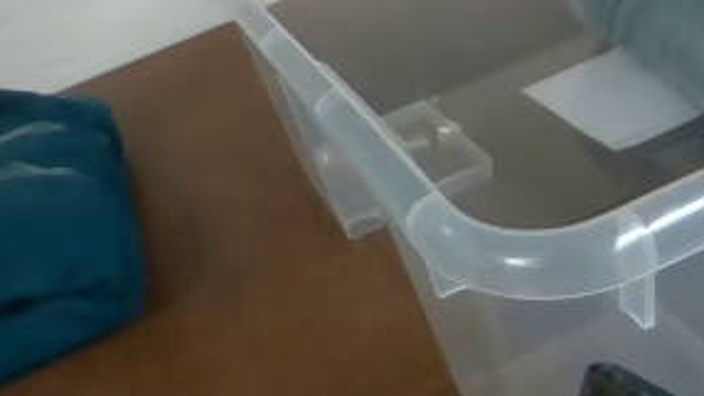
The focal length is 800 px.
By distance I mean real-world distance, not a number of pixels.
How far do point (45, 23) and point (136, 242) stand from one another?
27.8 centimetres

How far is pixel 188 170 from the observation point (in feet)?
1.529

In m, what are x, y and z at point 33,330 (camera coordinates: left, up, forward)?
(0.145, -0.062, 0.352)

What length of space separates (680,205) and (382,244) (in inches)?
8.72

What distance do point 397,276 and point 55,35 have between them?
37.0 centimetres

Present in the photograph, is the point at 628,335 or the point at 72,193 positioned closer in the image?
the point at 628,335

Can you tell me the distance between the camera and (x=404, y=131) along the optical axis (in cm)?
43.1

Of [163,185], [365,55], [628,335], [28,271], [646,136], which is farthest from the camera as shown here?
[163,185]

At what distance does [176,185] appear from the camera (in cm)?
45.7

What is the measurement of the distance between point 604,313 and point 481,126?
0.257 meters

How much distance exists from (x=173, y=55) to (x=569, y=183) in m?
0.341

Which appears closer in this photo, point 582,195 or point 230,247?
point 582,195

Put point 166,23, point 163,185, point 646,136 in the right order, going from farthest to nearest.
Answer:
point 166,23 > point 163,185 > point 646,136

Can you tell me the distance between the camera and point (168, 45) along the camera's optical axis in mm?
619

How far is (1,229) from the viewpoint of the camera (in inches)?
13.57

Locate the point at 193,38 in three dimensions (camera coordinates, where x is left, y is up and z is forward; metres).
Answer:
(0.126, 0.127, 0.619)

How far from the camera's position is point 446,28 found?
1.406ft

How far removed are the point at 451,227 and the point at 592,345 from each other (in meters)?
0.038

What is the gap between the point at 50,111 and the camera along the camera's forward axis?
17.62 inches

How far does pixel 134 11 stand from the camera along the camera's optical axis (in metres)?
0.595

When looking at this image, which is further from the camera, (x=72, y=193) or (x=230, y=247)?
(x=230, y=247)

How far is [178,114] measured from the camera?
526 millimetres

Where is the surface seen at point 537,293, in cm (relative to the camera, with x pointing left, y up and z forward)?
(-3.3, -1.7, 15.7)
